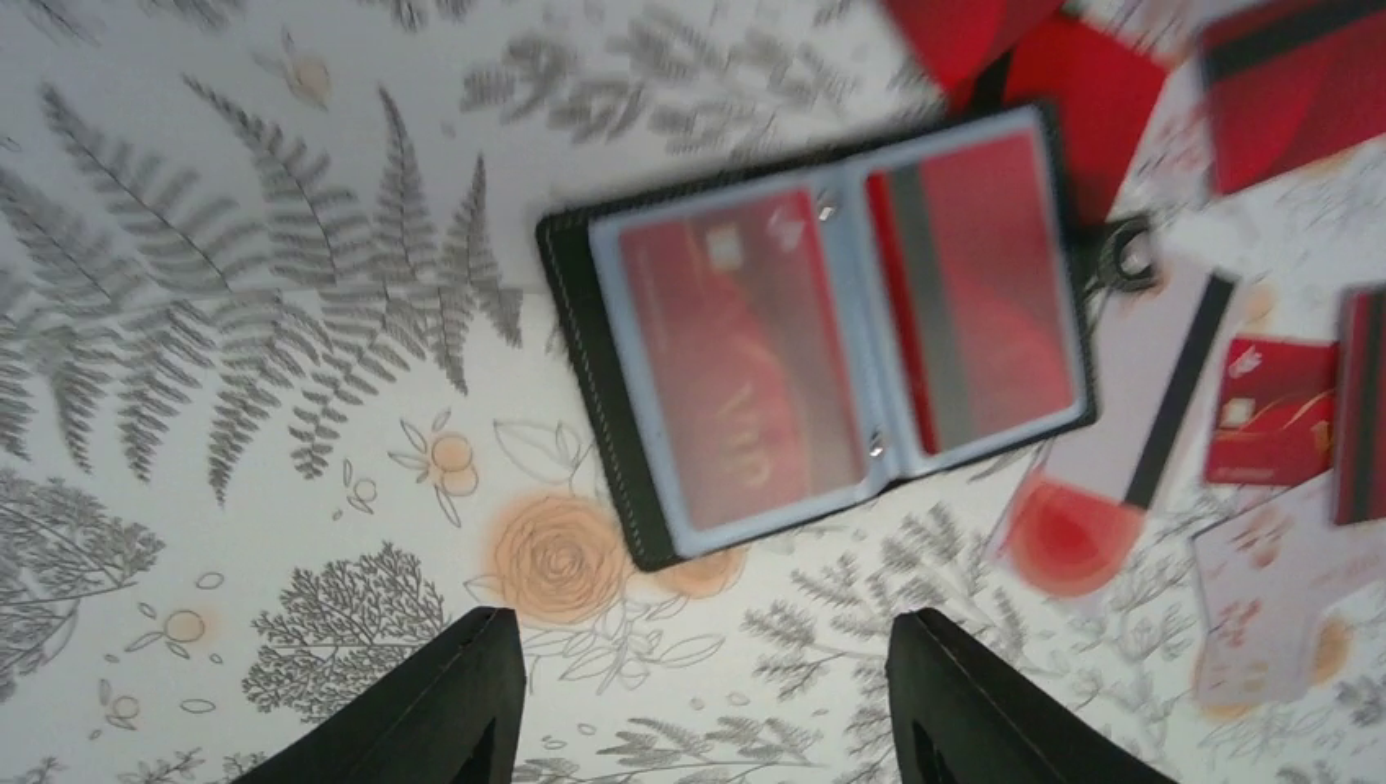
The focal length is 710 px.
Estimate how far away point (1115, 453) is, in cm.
23.9
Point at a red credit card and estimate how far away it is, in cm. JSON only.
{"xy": [1272, 432], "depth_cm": 25.4}
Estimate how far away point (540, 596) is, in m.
0.204
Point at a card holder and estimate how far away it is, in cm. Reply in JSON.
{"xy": [821, 317], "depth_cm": 19.7}
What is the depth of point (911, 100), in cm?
20.6
